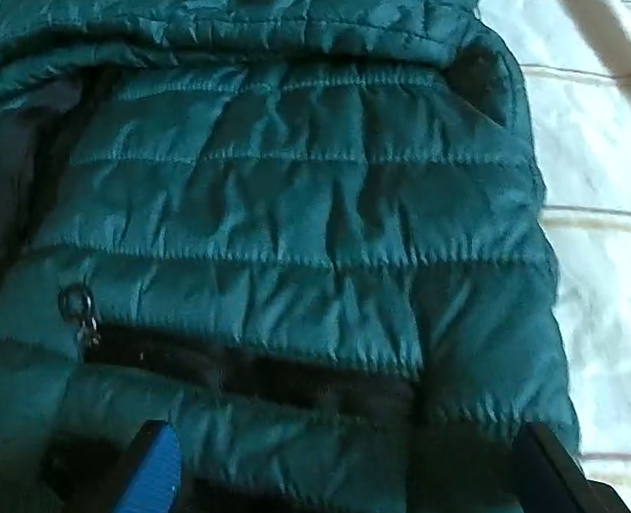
* **pixel (292,125) or pixel (614,3) farther away:** Pixel (614,3)
* **pixel (491,64) distance from viewpoint:** 20 centimeters
* **range to pixel (433,268):** 15 centimeters
* **depth at pixel (444,235):** 16 centimeters
* **pixel (403,152) depth value:** 19 centimeters
* **estimated depth of pixel (578,199):** 19 centimeters
* **Euclidean pixel (491,64)–pixel (578,199):** 7 centimeters
